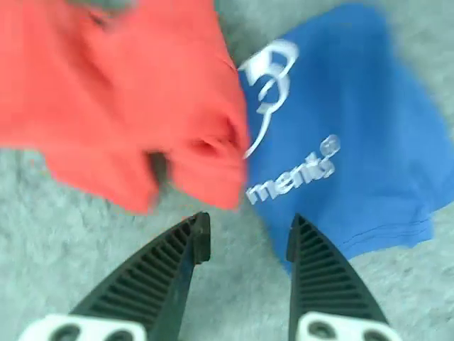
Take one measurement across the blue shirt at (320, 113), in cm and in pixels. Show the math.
Actual size ≈ 16.7 cm
Edge pixels: (280, 38), (391, 245)
Apparent size = √((391 - 280)² + (245 - 38)²) = 235 px
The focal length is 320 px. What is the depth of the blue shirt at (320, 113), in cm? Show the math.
Depth = focal length · actual size / apparent size = 320 · 16.7 / 235 = 22.7 cm
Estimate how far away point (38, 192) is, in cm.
24.6
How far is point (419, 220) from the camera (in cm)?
22.4
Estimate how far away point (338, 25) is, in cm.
19.5
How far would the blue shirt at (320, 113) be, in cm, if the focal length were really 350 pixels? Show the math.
Depth = focal length · actual size / apparent size = 350 · 16.7 / 235 = 24.9 cm
